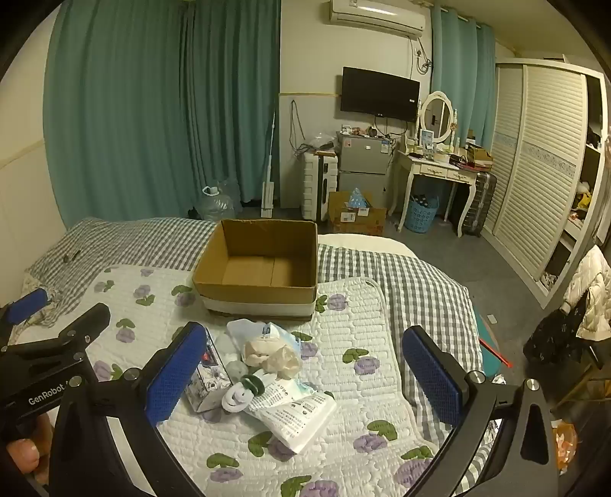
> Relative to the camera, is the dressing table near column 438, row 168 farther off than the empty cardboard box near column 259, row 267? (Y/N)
Y
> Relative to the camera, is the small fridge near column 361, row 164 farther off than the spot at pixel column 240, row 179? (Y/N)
N
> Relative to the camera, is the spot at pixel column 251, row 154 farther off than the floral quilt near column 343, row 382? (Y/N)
Y
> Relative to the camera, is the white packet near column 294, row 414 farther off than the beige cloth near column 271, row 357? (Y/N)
N
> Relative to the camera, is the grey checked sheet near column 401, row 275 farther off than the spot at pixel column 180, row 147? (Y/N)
N
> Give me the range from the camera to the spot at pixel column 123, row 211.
117.0 cm
